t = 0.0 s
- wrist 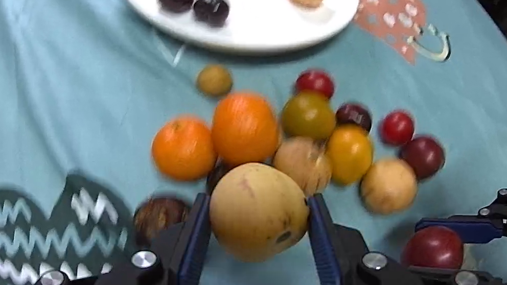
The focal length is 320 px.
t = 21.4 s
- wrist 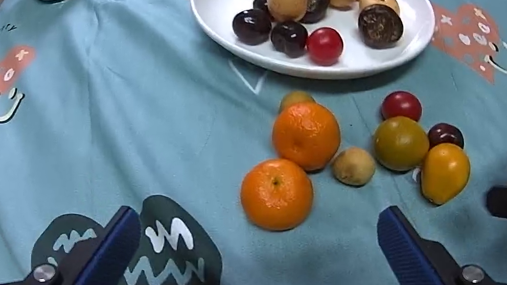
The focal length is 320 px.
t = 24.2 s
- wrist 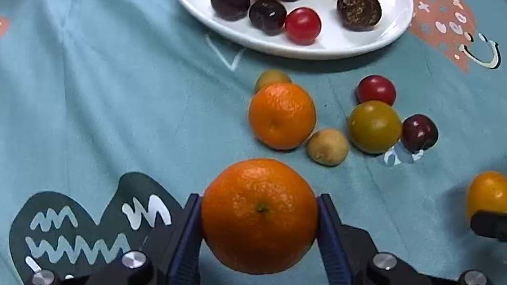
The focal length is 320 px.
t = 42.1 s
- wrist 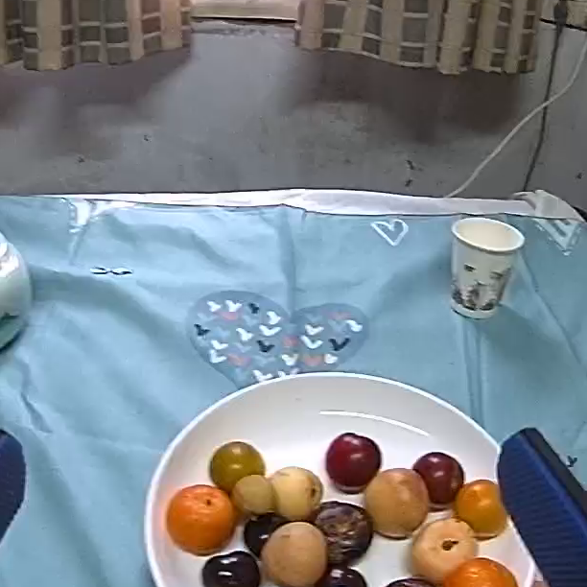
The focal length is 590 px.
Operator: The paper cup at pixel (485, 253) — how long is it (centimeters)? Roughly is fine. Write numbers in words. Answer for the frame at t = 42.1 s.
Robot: ten centimetres
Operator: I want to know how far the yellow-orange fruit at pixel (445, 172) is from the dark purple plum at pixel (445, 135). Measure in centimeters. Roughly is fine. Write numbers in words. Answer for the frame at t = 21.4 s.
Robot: four centimetres
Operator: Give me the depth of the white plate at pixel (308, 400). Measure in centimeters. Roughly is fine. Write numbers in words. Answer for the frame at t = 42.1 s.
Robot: forty-four centimetres
